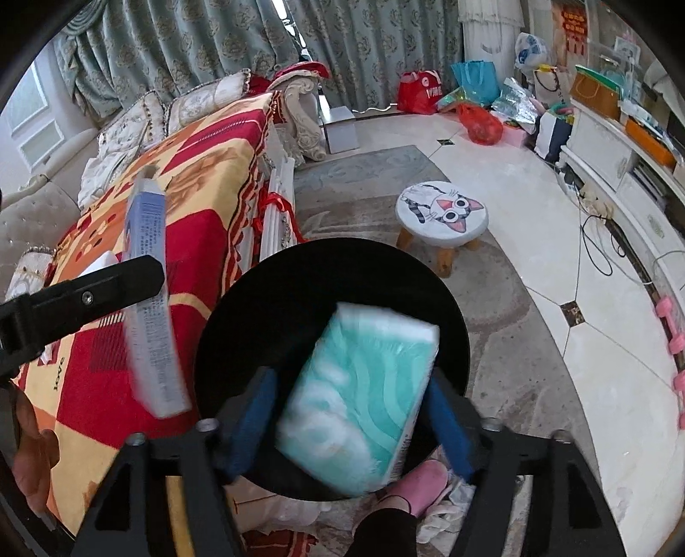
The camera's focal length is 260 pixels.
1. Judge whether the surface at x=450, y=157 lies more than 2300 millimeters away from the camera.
no
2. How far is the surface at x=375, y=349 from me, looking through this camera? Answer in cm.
approximately 11.5 centimeters
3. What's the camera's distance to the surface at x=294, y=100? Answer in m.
approximately 0.933 meters
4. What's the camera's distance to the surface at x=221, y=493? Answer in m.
approximately 0.049 meters
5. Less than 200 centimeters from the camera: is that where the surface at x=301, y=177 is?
yes
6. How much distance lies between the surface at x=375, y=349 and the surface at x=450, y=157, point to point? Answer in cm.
approximately 135.2 centimeters
